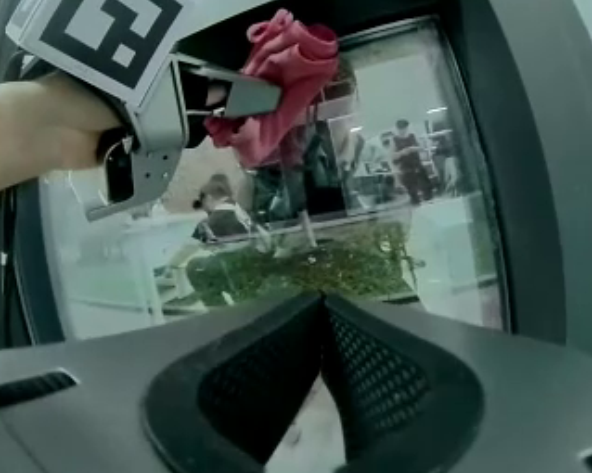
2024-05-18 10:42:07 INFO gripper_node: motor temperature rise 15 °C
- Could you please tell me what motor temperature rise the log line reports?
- 15 °C
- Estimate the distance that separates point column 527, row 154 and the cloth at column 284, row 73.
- Approximately 187 mm
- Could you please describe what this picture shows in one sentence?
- A wrist-mounted or hand-held camera looks past dark gripper jaws at a glass pane, where another gripper device near a person's arm holds a bunched pink cloth, with people visible in or through the glass.
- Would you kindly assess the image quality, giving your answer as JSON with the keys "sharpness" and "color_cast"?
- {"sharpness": "somewhat soft and blurry", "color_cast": "slightly greenish"}
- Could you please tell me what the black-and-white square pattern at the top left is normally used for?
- Visual tracking or identification by a camera
